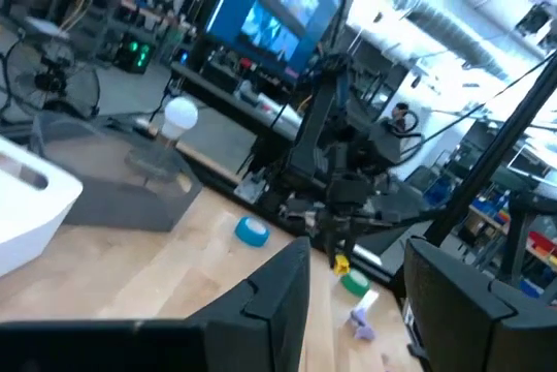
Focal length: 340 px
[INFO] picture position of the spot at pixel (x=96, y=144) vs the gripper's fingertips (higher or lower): higher
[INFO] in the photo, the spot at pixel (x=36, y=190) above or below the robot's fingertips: above
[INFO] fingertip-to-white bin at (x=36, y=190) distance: 0.388 m
